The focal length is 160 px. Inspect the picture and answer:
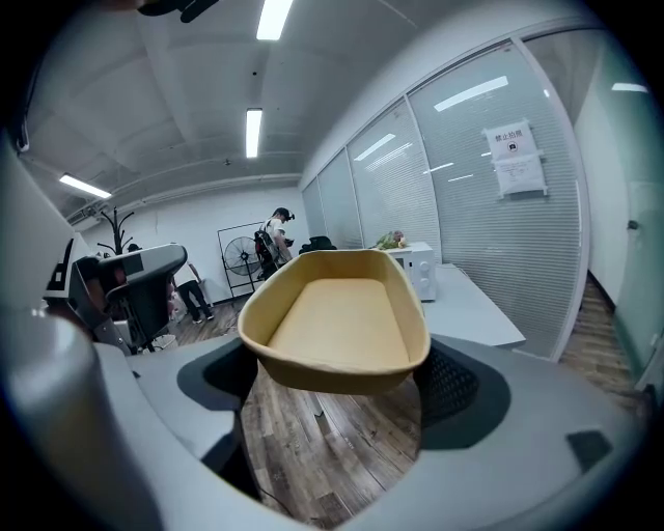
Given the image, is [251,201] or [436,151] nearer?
[436,151]

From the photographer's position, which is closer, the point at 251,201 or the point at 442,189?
the point at 442,189

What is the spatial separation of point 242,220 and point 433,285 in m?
4.55

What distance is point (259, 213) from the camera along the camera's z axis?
4062mm

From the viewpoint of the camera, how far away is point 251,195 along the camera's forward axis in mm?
3938

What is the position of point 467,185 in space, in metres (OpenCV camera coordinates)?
(1.059, -0.606, 0.941)

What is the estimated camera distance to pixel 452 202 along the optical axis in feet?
3.60

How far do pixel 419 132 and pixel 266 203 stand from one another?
13.358ft

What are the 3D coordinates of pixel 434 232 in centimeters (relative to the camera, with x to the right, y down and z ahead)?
(96.3, -27.7, 133.5)

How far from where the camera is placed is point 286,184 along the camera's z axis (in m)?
4.29

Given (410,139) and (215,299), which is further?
(215,299)

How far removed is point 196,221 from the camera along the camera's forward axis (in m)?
3.39

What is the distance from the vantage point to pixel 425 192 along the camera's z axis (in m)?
1.29

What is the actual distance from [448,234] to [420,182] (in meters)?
0.57

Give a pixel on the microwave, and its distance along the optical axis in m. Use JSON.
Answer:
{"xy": [421, 269], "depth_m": 0.686}

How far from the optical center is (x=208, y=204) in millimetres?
3481

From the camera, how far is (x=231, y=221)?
3778mm

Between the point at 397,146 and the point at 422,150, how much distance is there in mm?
317

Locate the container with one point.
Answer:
(337, 319)
